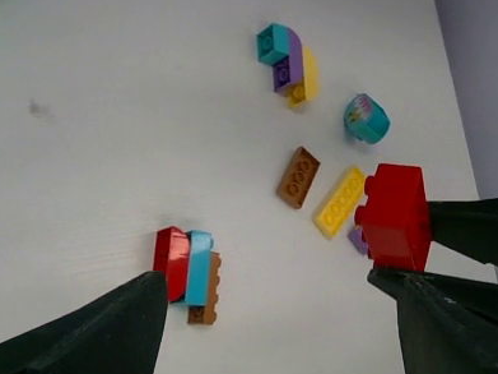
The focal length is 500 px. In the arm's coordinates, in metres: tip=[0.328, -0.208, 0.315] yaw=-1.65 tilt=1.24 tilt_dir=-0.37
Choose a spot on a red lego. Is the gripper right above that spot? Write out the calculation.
Red lego: at (394, 218)
Spot straight below the gripper: (34, 325)
Gap right in the picture ≈ 0.062 m
Gap up in the picture ≈ 0.032 m
Picture right, in the arm's axes = (cos(yaw), sin(yaw)) = (cos(-1.65), sin(-1.65)) = (-0.079, -0.997)
Picture up, in the arm's axes = (-sin(yaw), cos(yaw)) = (0.997, -0.079)
Move = gap right · picture right + gap up · picture up = 0.062 · (-0.079, -0.997) + 0.032 · (0.997, -0.079) = (0.027, -0.064) m
New position = tip + move = (0.328, -0.208) + (0.027, -0.064) = (0.355, -0.272) m
Distance to move = √(0.027² + (-0.064)²) = 0.069 m
Lined up (within 0.02 m)? 0.069 ≥ 0.02, so no
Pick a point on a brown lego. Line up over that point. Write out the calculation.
Brown lego: at (303, 167)
Spot straight below the gripper: (34, 325)
Gap right in the picture ≈ 0.244 m
Gap up in the picture ≈ 0.180 m
Picture right, in the arm's axes = (cos(yaw), sin(yaw)) = (cos(-1.65), sin(-1.65)) = (-0.079, -0.997)
Picture up, in the arm's axes = (-sin(yaw), cos(yaw)) = (0.997, -0.079)
Move = gap right · picture right + gap up · picture up = 0.244 · (-0.079, -0.997) + 0.180 · (0.997, -0.079) = (0.160, -0.257) m
New position = tip + move = (0.328, -0.208) + (0.160, -0.257) = (0.488, -0.465) m
Distance to move = √(0.160² + (-0.257)²) = 0.303 m
Lined up to begin with (within 0.02 m)? 0.303 ≥ 0.02, so no
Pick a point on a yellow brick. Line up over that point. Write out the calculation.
Yellow brick: at (343, 199)
Spot straight below the gripper: (34, 325)
Gap right in the picture ≈ 0.304 m
Gap up in the picture ≈ 0.156 m
Picture right, in the arm's axes = (cos(yaw), sin(yaw)) = (cos(-1.65), sin(-1.65)) = (-0.079, -0.997)
Picture up, in the arm's axes = (-sin(yaw), cos(yaw)) = (0.997, -0.079)
Move = gap right · picture right + gap up · picture up = 0.304 · (-0.079, -0.997) + 0.156 · (0.997, -0.079) = (0.132, -0.315) m
New position = tip + move = (0.328, -0.208) + (0.132, -0.315) = (0.460, -0.523) m
Distance to move = √(0.132² + (-0.315)²) = 0.342 m
Lined up to begin with (within 0.02 m)? 0.342 ≥ 0.02, so no
